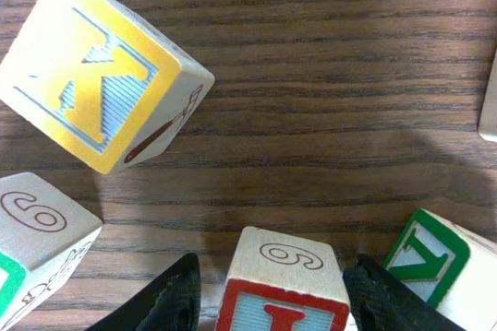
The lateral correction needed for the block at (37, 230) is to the left.
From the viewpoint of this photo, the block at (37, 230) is 7.9 centimetres away.
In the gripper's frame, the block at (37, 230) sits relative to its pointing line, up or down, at 2.2 centimetres up.
